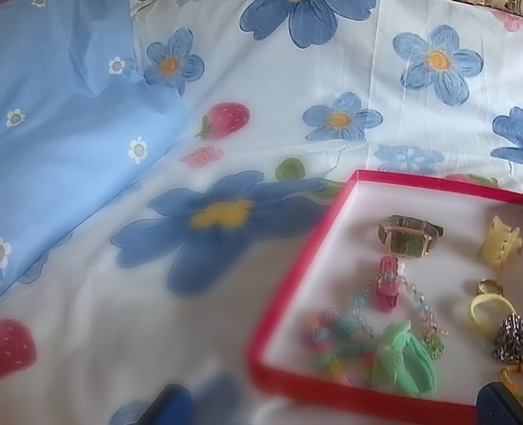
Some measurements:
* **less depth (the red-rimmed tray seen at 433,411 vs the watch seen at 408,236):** The red-rimmed tray
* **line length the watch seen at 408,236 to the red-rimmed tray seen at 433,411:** 7 in
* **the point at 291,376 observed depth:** 6 in
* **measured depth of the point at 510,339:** 7 in
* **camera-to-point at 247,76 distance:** 27 in
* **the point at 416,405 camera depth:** 5 in
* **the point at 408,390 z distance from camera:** 6 in
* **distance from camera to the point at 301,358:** 8 in
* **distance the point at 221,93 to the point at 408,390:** 27 in
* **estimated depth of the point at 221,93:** 29 in
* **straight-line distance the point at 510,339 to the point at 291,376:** 6 in
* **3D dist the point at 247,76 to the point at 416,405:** 27 in
